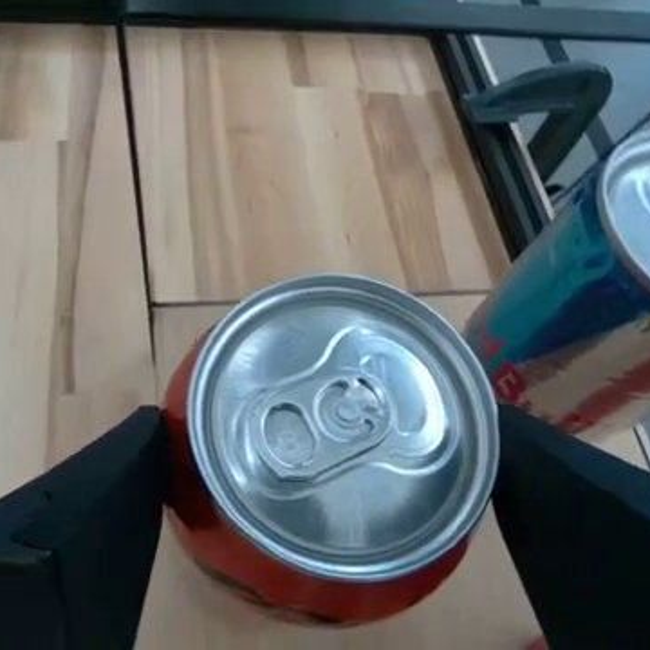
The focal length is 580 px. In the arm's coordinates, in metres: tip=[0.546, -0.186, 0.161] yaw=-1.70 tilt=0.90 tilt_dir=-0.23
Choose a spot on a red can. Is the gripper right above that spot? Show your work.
Red can: at (327, 443)
Where the gripper would land: (334, 427)
Error right in the picture ≈ -0.004 m
Error up in the picture ≈ -0.008 m
Picture right, in the arm's axes = (cos(yaw), sin(yaw)) = (cos(-1.70), sin(-1.70)) = (-0.129, -0.992)
Picture up, in the arm's axes = (-sin(yaw), cos(yaw)) = (0.992, -0.129)
Move = error right * picture right + error up * picture up = -0.004 * (-0.129, -0.992) + (-0.008) * (0.992, -0.129) = (-0.007, 0.005) m
New position = tip + move = (0.546, -0.186) + (-0.007, 0.005) = (0.539, -0.181) m
Distance to move = sqrt((-0.007)^2 + 0.005^2) = 0.009 m
Lined up (within 0.02 m)? 0.009 < 0.02, so yes
